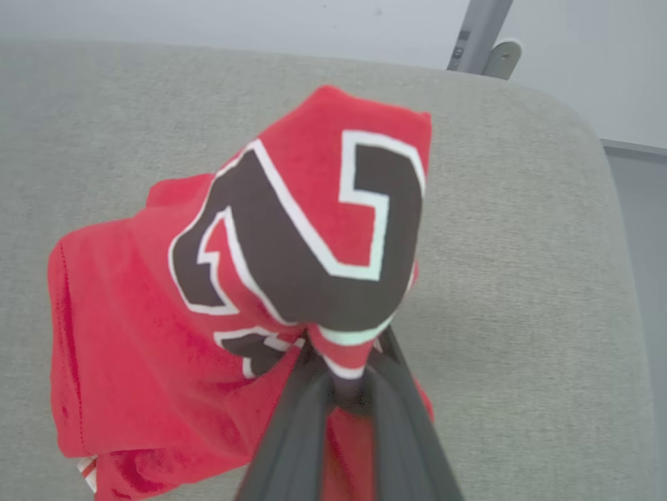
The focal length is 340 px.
In terms of depth, which comes first from the camera: the spot at <269, 101> or the spot at <508, 409>? Answer: spot at <508, 409>
Judging from the image, how far is the spot at <508, 409> from the spot at <536, 362>? [m] Number only. Answer: 0.040
What's the depth of the spot at <1, 304> in this frame? [m] Number only. Answer: 0.242
How far back from the lens is the spot at <157, 19>? [m] Number only. Answer: 0.449
What depth does the camera see the spot at <618, 408> at? [m] Number only. Answer: 0.197
